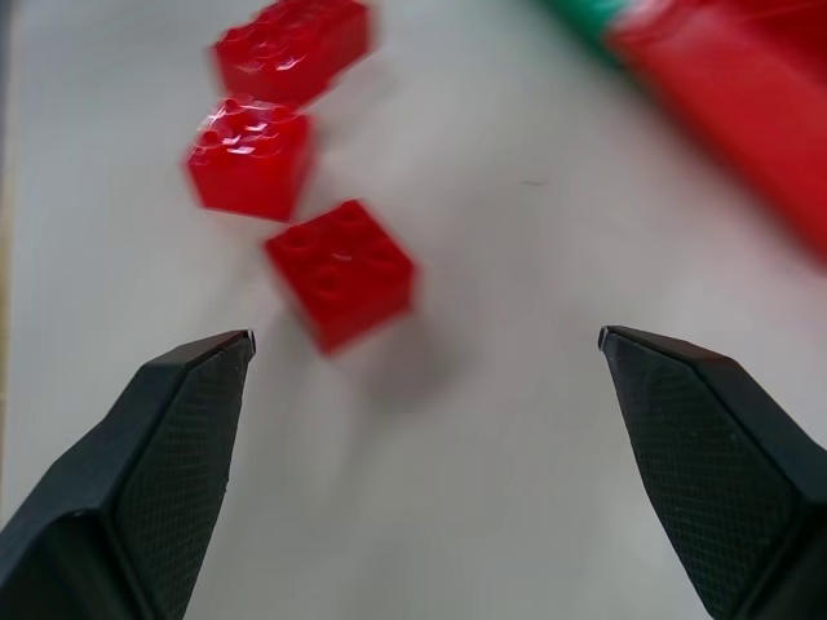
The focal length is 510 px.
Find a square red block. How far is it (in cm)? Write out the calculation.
Location: (349, 277)
Opposite edges: (318, 217), (375, 326)
Apparent size = √((375 - 318)² + (326 - 217)²) = 123 px
True size ≈ 3.6 cm
Depth = focal length · true size / apparent size = 510 · 3.6 / 123 = 14.9 cm
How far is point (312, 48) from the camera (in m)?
0.176
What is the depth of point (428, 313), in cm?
15.9
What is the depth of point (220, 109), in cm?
16.0
